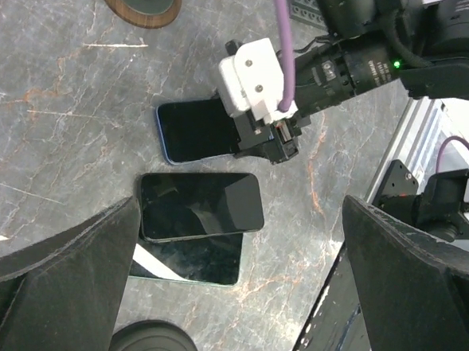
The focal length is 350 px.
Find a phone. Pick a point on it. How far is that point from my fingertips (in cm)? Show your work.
Where the fingertips would meet: pixel (242, 204), depth ≈ 14.9 cm
Phone: pixel (197, 205), depth ≈ 37.5 cm
Forward = object depth - fingertip depth = 37.5 - 14.9 = 22.6 cm
Right of the fingertips ≈ -5.1 cm
Down from the fingertips ≈ 3.0 cm
Straight-line distance = √(forward² + right² + down²) = √(22.6² + (-5.1)² + 3.0²) = 23.4 cm
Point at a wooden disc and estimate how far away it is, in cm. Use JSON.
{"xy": [148, 21], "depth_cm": 39.0}
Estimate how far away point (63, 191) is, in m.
0.323
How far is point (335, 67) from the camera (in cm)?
29.7
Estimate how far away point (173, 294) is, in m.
0.359
